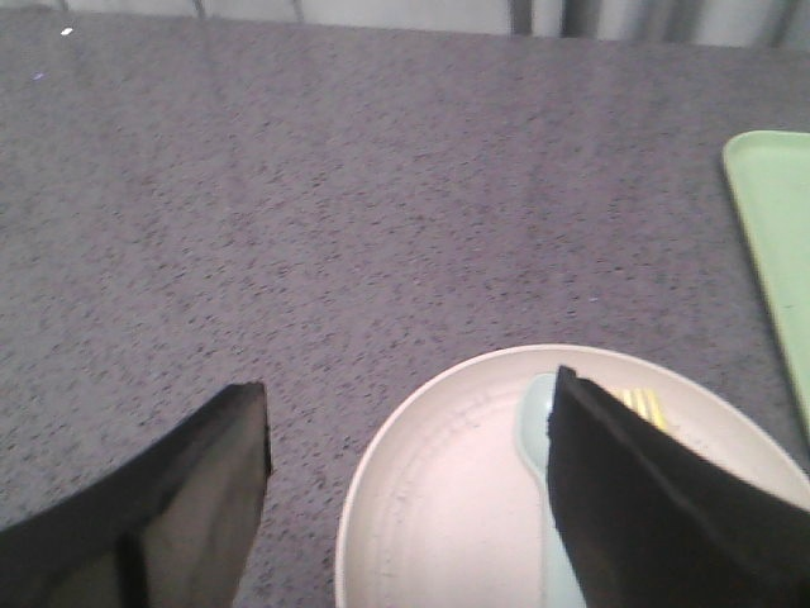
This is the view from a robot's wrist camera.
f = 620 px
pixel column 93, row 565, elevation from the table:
8.5 in.
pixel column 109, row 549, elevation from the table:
8.4 in.
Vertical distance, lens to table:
11.0 in.
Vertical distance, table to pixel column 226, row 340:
0.0 in.
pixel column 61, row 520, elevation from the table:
8.3 in.
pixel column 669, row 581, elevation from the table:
7.8 in.
